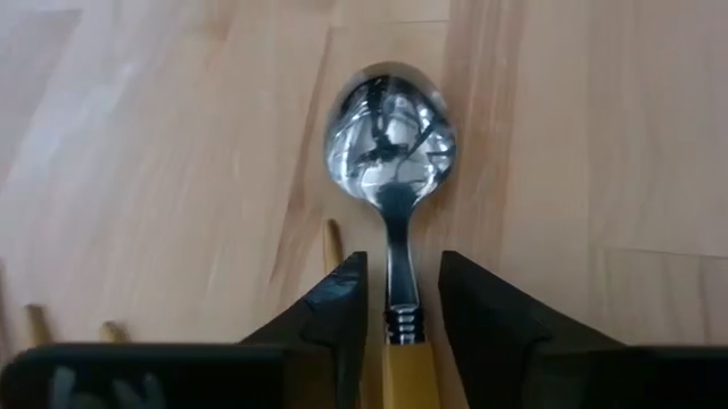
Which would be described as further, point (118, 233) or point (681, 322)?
point (118, 233)

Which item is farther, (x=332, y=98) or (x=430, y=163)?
(x=332, y=98)

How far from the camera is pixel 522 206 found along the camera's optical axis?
9.8 centimetres

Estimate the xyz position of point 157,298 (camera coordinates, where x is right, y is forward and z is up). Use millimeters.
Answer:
(-66, 116, -29)

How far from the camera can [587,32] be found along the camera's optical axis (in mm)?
109

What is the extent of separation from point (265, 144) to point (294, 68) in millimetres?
30

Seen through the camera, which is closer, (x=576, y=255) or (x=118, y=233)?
(x=576, y=255)

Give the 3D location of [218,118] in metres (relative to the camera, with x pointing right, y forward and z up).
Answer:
(-0.053, 0.132, 0.032)

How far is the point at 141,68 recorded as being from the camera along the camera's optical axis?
0.15 metres

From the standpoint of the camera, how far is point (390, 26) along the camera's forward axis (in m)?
0.13

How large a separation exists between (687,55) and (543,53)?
0.04 meters

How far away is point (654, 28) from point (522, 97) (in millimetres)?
41

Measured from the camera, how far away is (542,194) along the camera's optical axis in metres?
0.10

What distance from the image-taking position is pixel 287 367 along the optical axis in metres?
0.04

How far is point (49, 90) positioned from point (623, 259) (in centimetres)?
22.4

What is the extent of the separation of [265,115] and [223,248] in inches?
1.87

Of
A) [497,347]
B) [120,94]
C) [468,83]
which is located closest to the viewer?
[497,347]

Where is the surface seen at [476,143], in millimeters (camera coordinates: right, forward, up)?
(32, 107, 19)

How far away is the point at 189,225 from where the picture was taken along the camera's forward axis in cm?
12.2

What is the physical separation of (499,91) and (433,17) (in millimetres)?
37

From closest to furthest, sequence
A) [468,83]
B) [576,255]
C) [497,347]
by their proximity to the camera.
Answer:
[497,347], [576,255], [468,83]

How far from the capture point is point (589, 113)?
10.2cm

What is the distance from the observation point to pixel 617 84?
0.336ft
